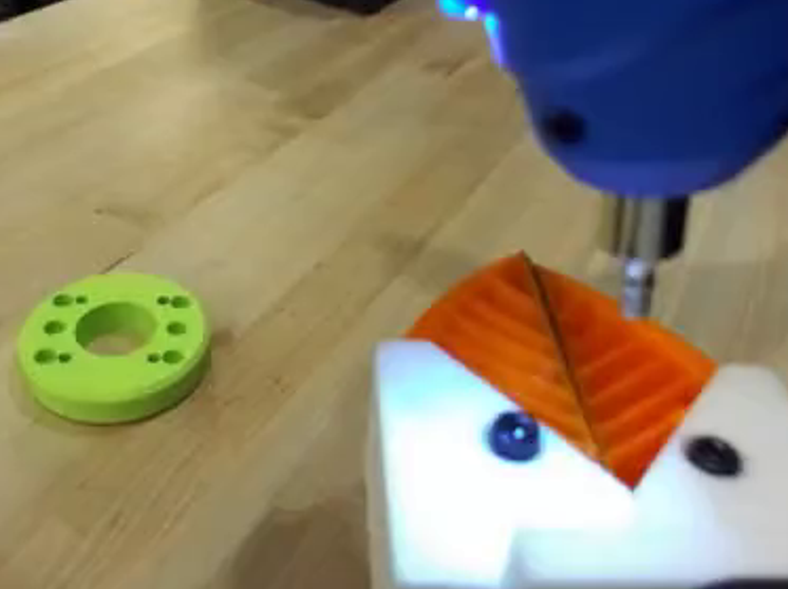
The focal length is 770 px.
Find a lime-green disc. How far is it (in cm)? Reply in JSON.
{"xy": [115, 336], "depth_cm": 39.3}
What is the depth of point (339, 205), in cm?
50.5
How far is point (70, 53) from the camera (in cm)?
65.0
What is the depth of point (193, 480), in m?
0.332
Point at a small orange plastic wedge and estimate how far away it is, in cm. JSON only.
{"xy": [603, 374], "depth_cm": 13.8}
